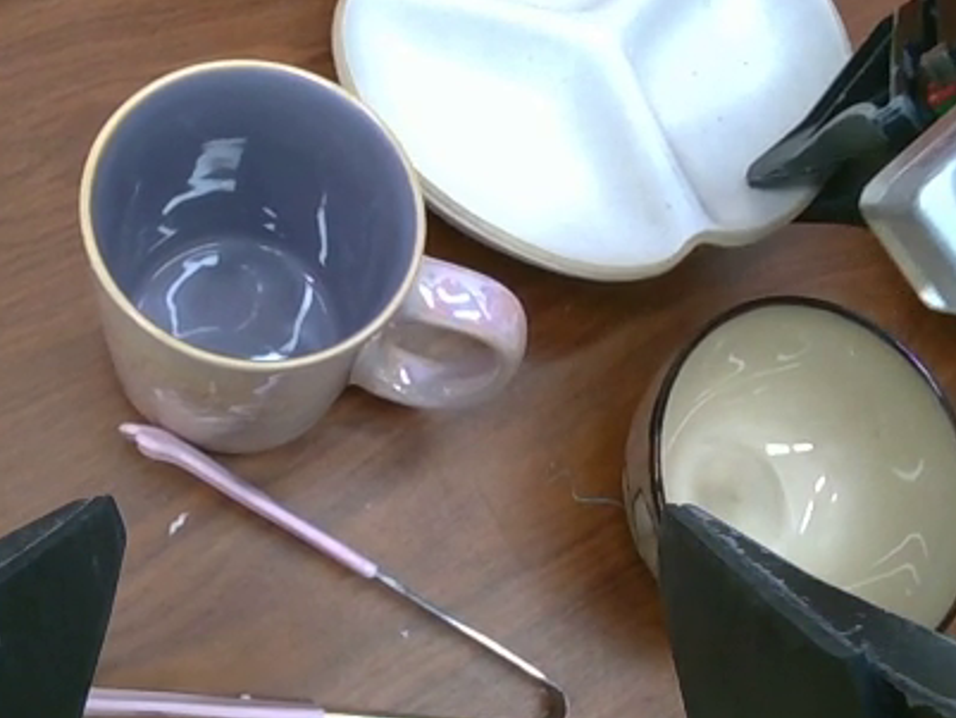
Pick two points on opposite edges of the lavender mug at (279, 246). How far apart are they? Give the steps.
Real size ≈ 8.3 cm
Endpoints: (96, 286), (422, 216)
Size in pixels = sqrt((422 - 96)^2 + (286 - 216)^2) = 333 px
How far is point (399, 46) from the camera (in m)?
0.359
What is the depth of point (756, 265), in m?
0.411
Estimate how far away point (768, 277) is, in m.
0.411
